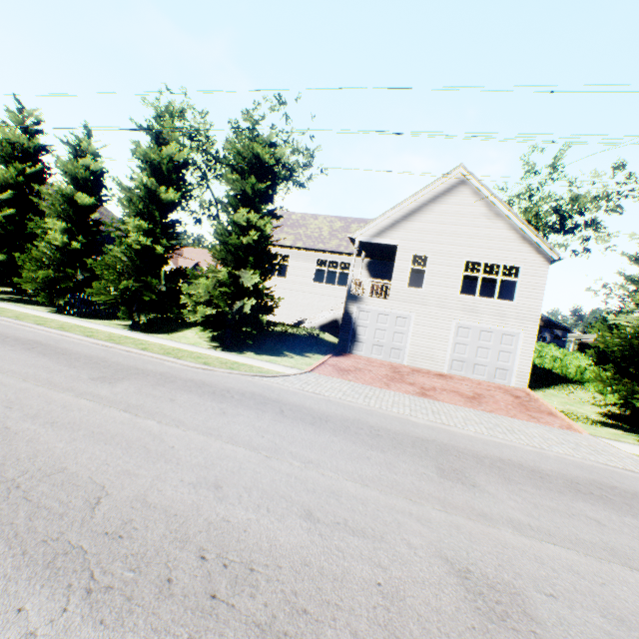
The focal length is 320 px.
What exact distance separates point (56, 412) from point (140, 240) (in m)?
12.0

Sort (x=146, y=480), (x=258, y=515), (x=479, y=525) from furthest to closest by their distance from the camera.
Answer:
(x=479, y=525) > (x=146, y=480) > (x=258, y=515)

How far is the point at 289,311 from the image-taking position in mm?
25391

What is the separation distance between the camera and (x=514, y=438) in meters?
8.74

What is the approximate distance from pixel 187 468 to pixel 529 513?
515 centimetres

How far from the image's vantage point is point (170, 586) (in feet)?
8.75

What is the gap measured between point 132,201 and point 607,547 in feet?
66.9

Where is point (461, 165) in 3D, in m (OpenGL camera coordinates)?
(7.67, 8.31, -17.22)

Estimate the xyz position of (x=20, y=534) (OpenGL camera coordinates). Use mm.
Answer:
(-2735, -1968, -2922)

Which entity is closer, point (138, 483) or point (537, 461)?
point (138, 483)

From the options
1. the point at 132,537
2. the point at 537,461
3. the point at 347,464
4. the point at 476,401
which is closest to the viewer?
the point at 132,537

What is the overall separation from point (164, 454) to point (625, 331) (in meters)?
16.1

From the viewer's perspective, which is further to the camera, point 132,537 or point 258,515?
point 258,515

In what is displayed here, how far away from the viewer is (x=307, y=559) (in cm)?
321

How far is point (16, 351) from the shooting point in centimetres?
884

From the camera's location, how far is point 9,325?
40.4ft

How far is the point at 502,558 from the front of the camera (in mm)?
3742

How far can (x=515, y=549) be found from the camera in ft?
13.0

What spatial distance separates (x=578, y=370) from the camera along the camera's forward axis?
2023 centimetres

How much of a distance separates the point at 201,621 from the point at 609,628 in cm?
373

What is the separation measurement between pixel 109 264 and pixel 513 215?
2111 centimetres

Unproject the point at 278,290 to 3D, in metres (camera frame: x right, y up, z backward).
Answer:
(-3.33, 2.37, -25.69)

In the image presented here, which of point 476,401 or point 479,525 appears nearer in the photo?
point 479,525
